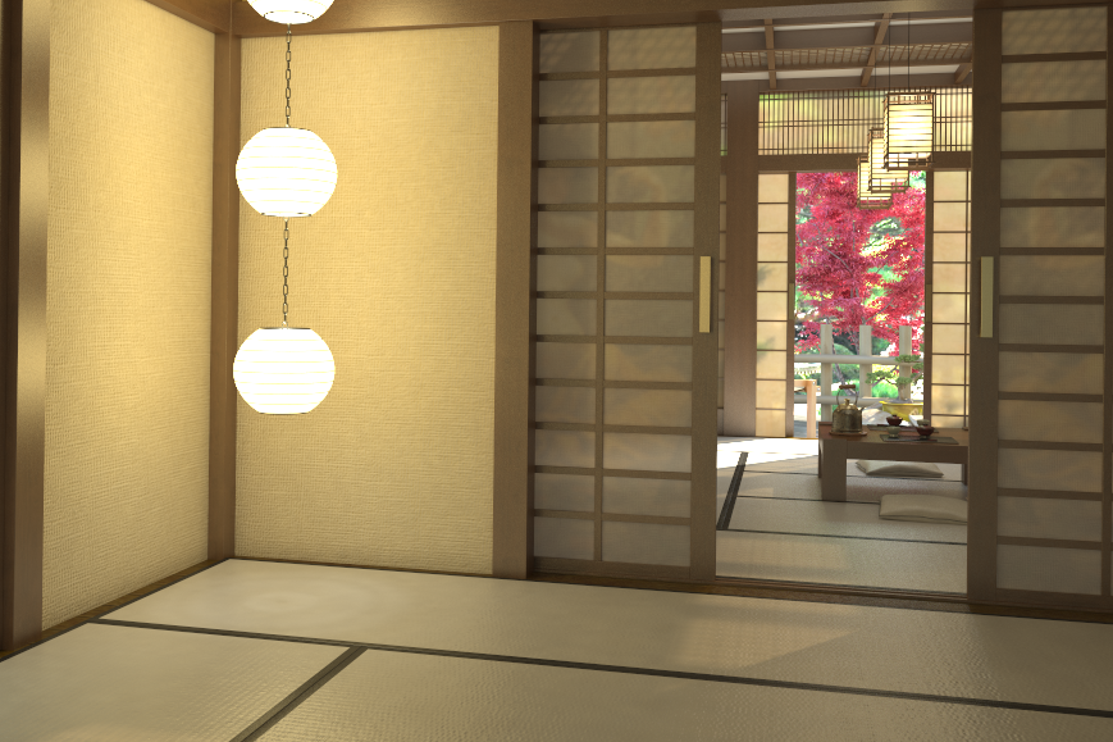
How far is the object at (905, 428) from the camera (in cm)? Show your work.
Edges: (865, 427), (936, 431)
Actual span ≈ 44.5 cm
Span in the image = √((936 − 865)² + (431 − 427)²) = 71 px
Focal length ≈ 1140 px
Depth = focal length × actual span / span in the image = 1140 × 44.5 / 71 = 714.5 cm
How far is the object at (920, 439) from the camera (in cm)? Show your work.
Edges: (878, 438), (956, 440)
Actual span ≈ 44.7 cm
Span in the image = √((956 − 878)² + (440 − 438)²) = 78 px
Depth = focal length × actual span / span in the image = 1140 × 44.7 / 78 = 653.3 cm
